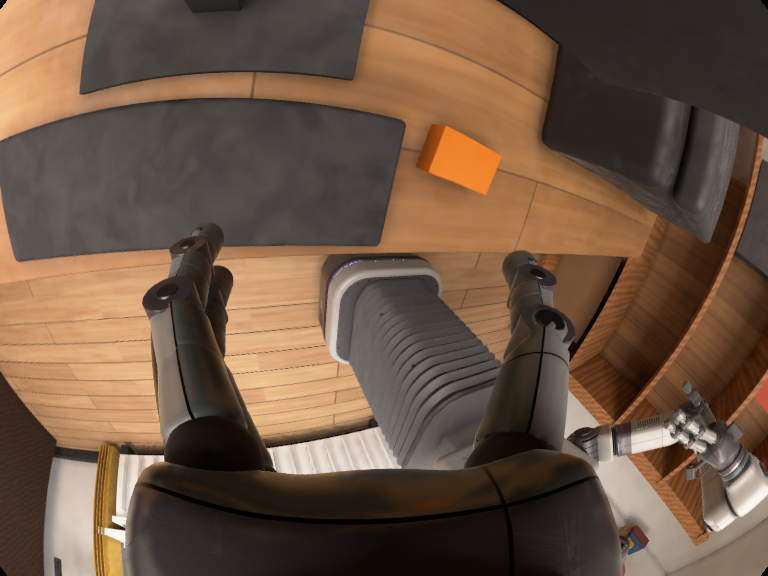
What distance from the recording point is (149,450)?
1.370 m

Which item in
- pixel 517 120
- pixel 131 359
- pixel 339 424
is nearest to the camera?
pixel 517 120

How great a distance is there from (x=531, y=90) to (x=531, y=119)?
4.8 centimetres

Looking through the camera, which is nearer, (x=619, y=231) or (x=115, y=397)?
(x=619, y=231)

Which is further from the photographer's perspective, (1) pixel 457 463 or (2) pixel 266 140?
(1) pixel 457 463

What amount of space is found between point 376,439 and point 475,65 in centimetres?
206.0

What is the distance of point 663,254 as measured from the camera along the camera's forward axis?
1.287 metres

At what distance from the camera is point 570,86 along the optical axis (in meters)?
0.281

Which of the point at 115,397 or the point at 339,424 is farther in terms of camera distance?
the point at 339,424

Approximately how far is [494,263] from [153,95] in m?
1.711

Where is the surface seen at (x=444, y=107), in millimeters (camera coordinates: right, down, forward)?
(75, -222, 299)

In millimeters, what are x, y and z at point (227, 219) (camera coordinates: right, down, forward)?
(-163, -71, 261)

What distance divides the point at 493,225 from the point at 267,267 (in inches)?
36.66

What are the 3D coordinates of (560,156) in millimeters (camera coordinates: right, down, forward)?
(319, -238, 411)

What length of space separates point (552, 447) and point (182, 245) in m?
0.130

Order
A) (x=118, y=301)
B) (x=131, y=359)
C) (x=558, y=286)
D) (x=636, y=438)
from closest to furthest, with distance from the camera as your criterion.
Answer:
(x=636, y=438)
(x=118, y=301)
(x=131, y=359)
(x=558, y=286)

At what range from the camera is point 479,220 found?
419 millimetres

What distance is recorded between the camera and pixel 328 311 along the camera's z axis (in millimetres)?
1086

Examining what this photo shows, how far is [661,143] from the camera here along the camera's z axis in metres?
0.190

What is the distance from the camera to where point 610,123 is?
245 mm

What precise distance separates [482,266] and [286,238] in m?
1.468

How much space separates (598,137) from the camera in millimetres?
268

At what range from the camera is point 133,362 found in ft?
3.355
